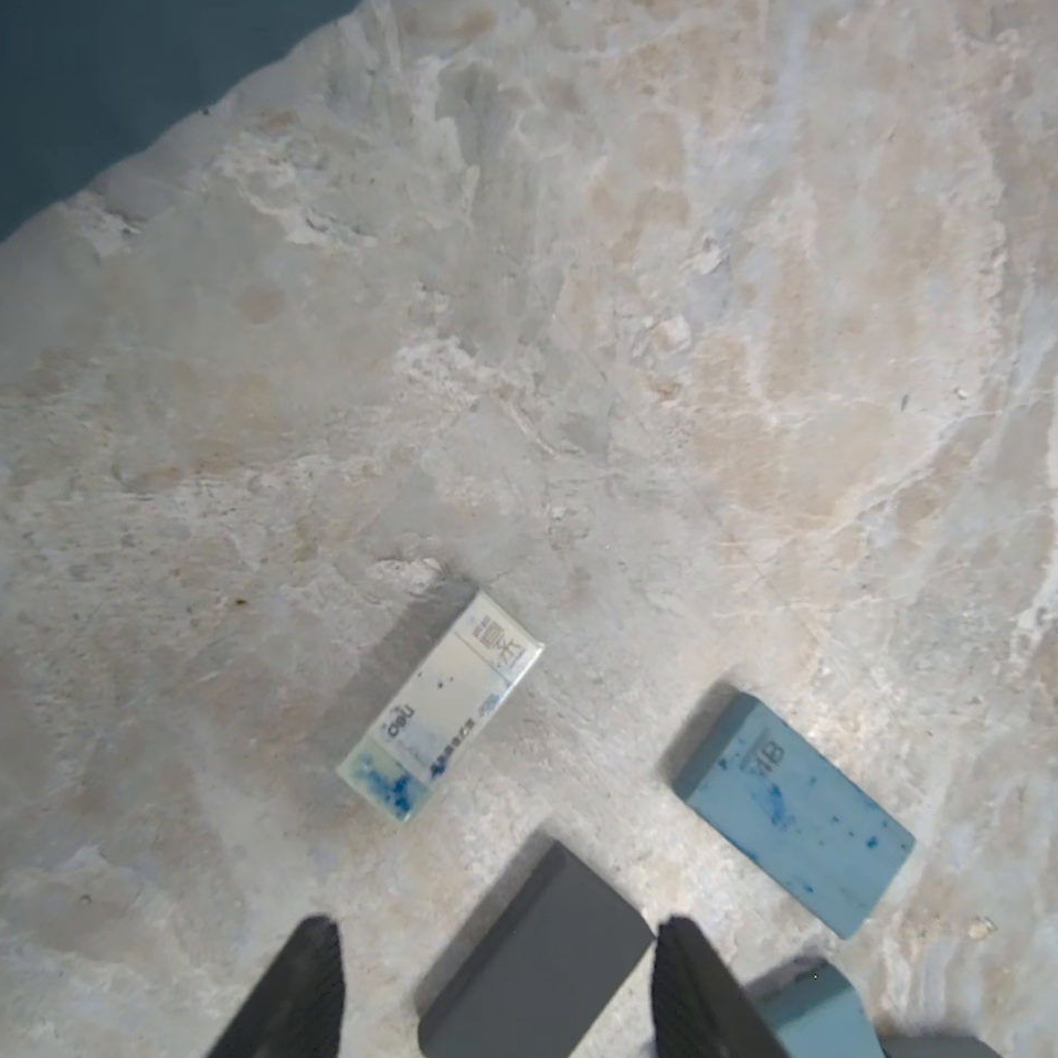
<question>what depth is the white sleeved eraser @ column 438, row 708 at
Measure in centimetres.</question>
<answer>About 14.0 cm.</answer>
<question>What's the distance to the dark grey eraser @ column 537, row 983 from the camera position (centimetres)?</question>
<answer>I'd say 14.4 cm.</answer>
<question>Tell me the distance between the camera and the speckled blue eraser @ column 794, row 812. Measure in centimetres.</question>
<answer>15.0 cm from the camera.</answer>
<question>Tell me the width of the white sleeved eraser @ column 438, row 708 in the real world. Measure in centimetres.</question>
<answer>Approximately 1.6 cm.</answer>
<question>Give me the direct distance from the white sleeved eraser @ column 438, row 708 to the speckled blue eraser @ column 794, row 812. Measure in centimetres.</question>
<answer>Estimated: 7.5 cm.</answer>
